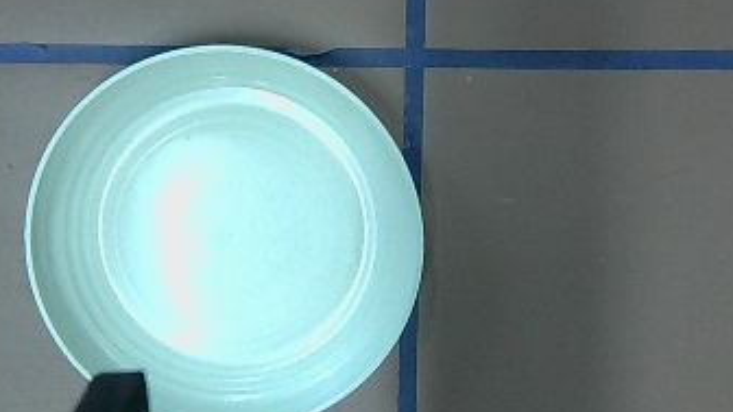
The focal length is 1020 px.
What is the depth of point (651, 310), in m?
0.538
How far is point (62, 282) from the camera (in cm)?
51.4
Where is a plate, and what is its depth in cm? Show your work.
Location: (225, 216)
Opposite edges: (58, 132), (394, 343)
Span in pixels = √((394 − 58)² + (343 − 132)²) = 397 px
Physical span ≈ 19.7 cm
Distance = focal length × physical span ÷ span in pixels = 1020 × 19.7 ÷ 397 = 50.6 cm
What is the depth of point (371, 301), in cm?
52.0
